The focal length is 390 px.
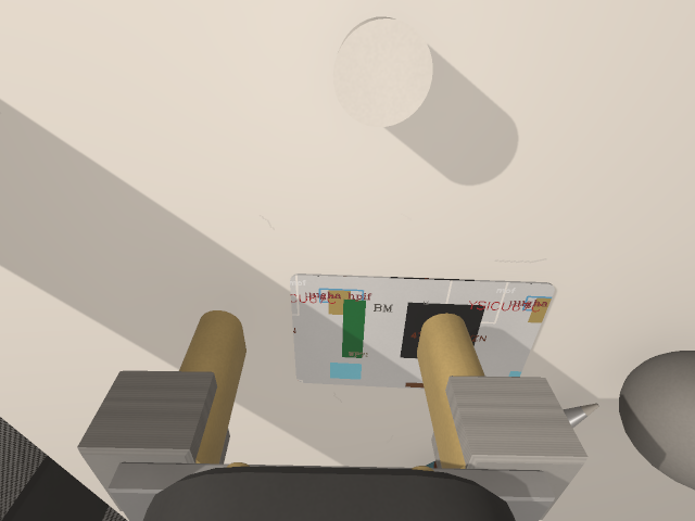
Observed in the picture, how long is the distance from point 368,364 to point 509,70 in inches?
4.18

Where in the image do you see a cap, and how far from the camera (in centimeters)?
[382,72], 8.0 centimeters

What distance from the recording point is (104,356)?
15.2cm

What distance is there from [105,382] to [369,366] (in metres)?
0.11

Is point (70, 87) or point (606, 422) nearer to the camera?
point (70, 87)

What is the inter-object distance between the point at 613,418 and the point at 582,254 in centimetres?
8.7

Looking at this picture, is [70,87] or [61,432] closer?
[70,87]

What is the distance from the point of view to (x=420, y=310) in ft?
0.44

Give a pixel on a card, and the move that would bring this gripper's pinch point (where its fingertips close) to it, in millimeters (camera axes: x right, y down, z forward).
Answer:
[390, 320], offset (20, -3, 12)

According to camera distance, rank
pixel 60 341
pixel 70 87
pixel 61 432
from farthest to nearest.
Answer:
pixel 61 432, pixel 60 341, pixel 70 87

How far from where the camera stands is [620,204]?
0.369 feet

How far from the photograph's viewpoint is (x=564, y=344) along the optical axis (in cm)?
14.2

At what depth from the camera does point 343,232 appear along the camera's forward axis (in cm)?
11.9

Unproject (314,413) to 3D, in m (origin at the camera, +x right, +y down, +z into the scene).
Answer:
(-0.015, 0.067, 0.168)

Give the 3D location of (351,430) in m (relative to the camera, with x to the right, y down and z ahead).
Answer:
(0.001, 0.077, 0.175)

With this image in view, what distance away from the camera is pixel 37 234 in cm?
12.1

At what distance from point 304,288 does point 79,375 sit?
0.365ft

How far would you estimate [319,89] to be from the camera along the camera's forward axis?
0.316 feet

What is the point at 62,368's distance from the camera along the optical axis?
157 mm
